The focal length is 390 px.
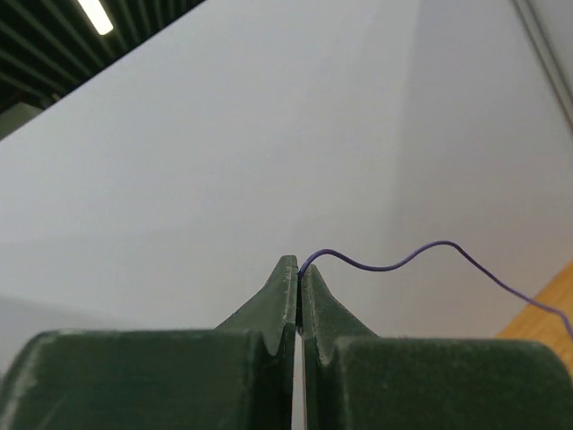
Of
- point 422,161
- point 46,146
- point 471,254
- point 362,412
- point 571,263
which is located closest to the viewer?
point 362,412

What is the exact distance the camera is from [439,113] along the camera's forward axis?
0.781 meters

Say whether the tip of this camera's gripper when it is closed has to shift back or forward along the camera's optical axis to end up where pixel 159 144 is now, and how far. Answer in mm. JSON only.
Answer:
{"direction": "forward", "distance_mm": 508}

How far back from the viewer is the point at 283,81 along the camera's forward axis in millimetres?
694

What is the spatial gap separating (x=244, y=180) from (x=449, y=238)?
1.523 feet

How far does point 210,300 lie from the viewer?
71.4cm

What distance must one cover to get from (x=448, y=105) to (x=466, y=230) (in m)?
0.273

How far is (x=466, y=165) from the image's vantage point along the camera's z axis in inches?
32.09

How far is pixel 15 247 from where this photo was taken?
625mm

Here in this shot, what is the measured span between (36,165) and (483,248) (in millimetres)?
884

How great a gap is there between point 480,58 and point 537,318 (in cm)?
59.5

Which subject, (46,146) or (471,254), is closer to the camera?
(46,146)

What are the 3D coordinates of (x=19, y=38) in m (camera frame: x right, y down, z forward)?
(-1.783, -1.175, 2.639)

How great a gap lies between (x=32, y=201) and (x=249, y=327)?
669 millimetres

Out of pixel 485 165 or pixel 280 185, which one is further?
pixel 485 165

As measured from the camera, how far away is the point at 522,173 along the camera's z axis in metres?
0.856

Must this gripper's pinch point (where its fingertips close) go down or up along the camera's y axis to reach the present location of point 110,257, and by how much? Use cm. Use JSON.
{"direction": "down", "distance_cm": 5.2}

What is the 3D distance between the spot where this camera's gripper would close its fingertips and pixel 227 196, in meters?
0.561

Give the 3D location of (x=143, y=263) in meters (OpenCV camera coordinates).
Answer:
(-0.246, 0.084, 0.676)

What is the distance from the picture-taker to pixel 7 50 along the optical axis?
2.691 meters

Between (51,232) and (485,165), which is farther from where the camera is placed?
(485,165)

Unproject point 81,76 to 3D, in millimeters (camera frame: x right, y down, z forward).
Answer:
(-1597, -1081, 3074)

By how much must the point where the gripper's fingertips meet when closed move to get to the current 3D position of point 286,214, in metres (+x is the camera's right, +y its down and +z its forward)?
(-0.006, -0.021, 0.579)

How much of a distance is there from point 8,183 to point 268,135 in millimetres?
418

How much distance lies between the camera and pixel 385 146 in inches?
29.95

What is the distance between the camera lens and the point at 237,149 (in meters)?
0.690

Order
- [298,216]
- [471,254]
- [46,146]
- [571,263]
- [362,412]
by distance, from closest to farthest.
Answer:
[362,412], [46,146], [298,216], [471,254], [571,263]
